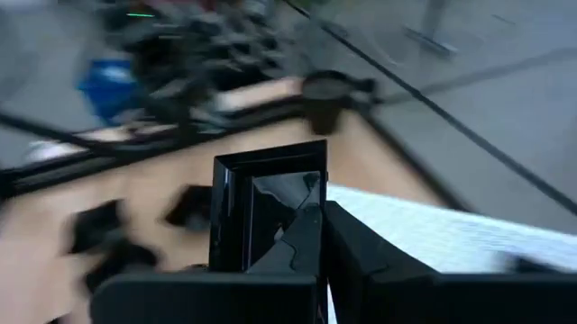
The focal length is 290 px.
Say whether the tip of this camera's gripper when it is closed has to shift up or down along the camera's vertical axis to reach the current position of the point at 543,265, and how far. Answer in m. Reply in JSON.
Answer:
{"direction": "down", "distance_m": 0.067}

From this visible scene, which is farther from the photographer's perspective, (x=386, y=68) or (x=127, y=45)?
(x=386, y=68)

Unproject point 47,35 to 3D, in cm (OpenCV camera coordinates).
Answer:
(-258.3, -136.2, 304.8)

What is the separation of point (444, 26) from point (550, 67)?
1.029 metres

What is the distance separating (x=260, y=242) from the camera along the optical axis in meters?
0.134

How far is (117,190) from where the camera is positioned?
22.17 inches

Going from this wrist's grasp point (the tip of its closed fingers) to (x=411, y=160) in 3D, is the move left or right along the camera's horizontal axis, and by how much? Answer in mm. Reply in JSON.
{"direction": "right", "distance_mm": 214}

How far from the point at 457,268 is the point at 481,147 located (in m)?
1.818

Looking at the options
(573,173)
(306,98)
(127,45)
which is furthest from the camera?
(573,173)

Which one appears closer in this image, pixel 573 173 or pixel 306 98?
pixel 306 98

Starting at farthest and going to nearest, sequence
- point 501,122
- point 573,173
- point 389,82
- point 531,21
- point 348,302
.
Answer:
1. point 531,21
2. point 389,82
3. point 501,122
4. point 573,173
5. point 348,302

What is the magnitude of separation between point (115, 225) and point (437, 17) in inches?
141.12

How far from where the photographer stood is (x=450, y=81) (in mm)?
2320

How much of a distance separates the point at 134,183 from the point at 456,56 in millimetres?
2869

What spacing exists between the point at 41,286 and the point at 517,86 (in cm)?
286.7

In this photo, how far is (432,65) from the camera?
2494mm

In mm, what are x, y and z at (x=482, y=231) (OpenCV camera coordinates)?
(180, 64, 268)

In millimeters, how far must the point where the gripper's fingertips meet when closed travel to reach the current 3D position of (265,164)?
38

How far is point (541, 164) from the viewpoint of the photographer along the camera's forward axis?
1.617 m

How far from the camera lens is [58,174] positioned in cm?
59.4

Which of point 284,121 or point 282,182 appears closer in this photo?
point 282,182

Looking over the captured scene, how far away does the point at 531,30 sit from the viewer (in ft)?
9.088

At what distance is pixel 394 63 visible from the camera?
8.453 ft

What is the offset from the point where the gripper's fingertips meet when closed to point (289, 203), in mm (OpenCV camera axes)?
(-10, 0, 23)

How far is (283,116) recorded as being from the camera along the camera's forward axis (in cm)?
67.7

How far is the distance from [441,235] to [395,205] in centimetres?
5.0

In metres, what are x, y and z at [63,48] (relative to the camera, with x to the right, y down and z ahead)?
(-2.254, -1.148, 2.850)
